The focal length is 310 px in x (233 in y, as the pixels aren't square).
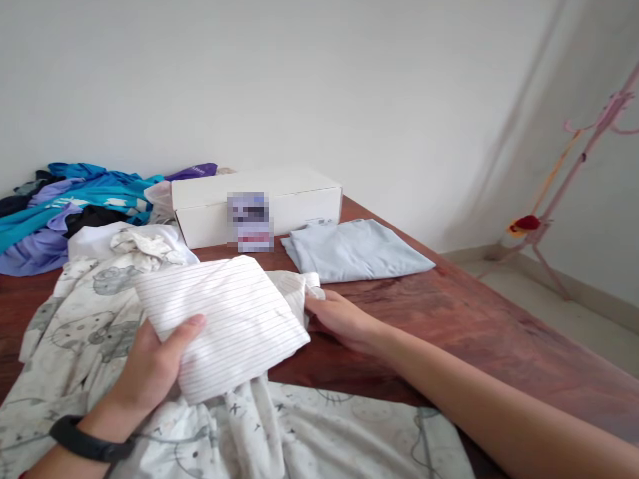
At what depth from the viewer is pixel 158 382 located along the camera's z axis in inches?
9.37

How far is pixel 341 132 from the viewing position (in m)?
1.133

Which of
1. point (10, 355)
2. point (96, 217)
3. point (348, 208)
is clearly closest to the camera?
point (10, 355)

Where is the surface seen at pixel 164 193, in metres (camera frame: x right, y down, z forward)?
(-0.364, -0.143, 0.664)

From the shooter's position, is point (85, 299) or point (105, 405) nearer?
point (105, 405)

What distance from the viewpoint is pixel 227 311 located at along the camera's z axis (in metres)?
0.308

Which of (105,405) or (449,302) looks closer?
(105,405)

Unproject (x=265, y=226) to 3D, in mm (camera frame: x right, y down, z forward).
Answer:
(-108, -33, 592)

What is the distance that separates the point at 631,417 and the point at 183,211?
649 millimetres

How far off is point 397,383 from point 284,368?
0.125 meters

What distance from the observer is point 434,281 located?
55.4cm

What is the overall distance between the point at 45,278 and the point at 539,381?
31.21 inches

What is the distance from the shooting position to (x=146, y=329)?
27.0cm

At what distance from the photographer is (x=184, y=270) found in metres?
0.303

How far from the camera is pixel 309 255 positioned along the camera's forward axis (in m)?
0.553

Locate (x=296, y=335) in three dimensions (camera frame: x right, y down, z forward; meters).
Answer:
(-0.027, 0.137, 0.338)

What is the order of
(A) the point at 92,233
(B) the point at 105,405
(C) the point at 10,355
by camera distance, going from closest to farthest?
(B) the point at 105,405
(C) the point at 10,355
(A) the point at 92,233

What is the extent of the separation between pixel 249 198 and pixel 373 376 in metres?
0.417

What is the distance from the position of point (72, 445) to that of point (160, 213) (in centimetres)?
59.7

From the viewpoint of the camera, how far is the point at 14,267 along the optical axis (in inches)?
20.11

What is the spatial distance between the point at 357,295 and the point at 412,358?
0.576ft

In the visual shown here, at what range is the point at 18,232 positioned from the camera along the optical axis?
50.8cm

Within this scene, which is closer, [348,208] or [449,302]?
[449,302]
